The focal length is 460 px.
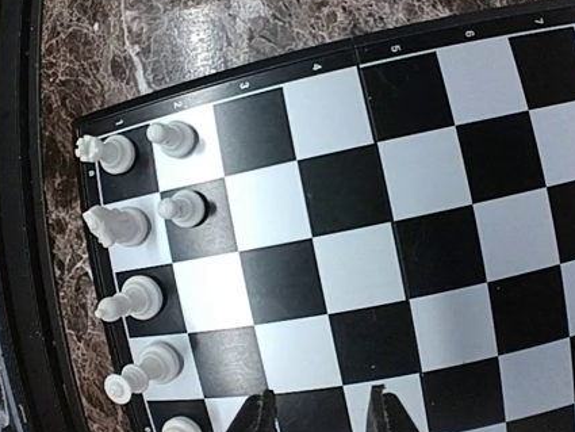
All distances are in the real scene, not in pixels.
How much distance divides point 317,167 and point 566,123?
104 mm

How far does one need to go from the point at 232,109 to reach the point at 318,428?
0.463 ft

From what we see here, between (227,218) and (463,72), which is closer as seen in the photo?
(463,72)

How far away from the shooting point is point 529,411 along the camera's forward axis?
0.544 feet

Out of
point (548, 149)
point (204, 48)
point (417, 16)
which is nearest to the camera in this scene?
point (548, 149)

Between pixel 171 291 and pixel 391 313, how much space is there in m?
0.095

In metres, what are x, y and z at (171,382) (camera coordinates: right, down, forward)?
(-0.054, 0.077, 0.201)

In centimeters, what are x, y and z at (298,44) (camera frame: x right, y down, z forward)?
(0.4, -7.8, 20.0)

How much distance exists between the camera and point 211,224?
194 mm

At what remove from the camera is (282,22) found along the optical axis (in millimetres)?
202

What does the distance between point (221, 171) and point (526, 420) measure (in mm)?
168

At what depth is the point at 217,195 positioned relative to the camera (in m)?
0.193

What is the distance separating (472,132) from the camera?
0.169 meters

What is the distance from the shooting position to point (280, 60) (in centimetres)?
18.7

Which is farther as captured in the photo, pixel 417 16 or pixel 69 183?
pixel 69 183

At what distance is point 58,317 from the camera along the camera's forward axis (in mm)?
235

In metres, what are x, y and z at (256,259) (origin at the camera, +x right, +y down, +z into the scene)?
(-0.013, 0.018, 0.190)

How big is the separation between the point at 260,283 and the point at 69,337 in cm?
12.5

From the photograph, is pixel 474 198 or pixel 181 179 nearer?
pixel 474 198

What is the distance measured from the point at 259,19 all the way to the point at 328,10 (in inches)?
1.30

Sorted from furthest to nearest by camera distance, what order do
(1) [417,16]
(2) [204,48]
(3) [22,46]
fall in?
(3) [22,46], (2) [204,48], (1) [417,16]

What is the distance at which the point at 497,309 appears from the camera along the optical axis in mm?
169

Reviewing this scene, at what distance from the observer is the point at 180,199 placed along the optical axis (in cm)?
18.5
